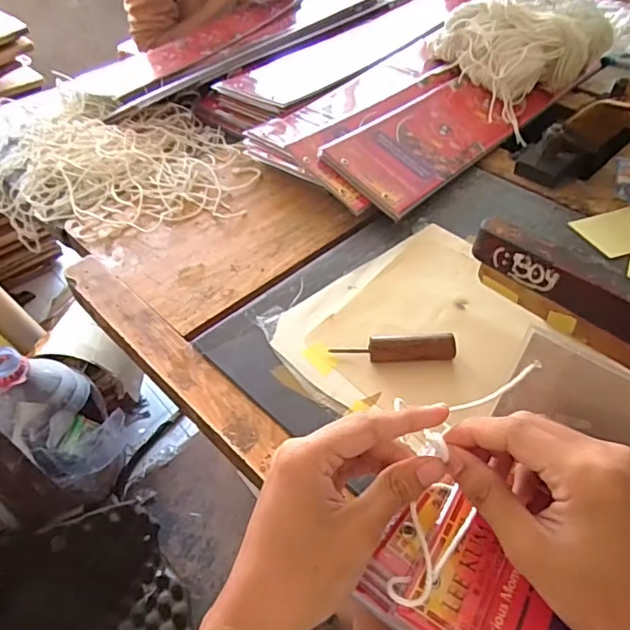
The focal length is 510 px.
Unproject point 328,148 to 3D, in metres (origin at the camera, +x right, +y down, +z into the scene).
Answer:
(0.014, -0.174, 0.538)

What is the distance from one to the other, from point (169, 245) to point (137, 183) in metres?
0.103

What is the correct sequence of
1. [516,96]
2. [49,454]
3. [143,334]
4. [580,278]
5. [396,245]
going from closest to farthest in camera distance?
[580,278]
[143,334]
[396,245]
[516,96]
[49,454]

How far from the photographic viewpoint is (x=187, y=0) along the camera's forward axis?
1071mm

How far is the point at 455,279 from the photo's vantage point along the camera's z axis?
0.468 m

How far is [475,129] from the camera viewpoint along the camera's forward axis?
0.637m

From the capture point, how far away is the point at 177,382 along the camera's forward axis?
39.6cm

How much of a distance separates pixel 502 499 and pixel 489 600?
5.6 cm

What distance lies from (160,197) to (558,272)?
15.78 inches

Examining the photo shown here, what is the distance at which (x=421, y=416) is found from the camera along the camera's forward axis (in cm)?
26.8

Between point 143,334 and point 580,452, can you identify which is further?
point 143,334

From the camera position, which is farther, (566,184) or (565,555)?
(566,184)

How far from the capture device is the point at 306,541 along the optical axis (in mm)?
236

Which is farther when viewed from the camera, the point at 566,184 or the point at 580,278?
the point at 566,184

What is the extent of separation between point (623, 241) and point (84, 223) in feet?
1.772

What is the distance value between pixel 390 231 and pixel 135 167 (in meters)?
0.298

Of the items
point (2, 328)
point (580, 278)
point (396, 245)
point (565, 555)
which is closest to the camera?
point (565, 555)

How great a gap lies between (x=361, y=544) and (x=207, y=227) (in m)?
0.376

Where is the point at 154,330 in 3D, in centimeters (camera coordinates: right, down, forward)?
(-13.5, 1.3, 43.3)

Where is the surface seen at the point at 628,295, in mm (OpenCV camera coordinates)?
(202, -12, 332)

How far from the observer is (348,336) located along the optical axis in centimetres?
42.1

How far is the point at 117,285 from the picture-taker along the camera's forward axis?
46.9 centimetres

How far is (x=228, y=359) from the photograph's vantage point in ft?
1.345
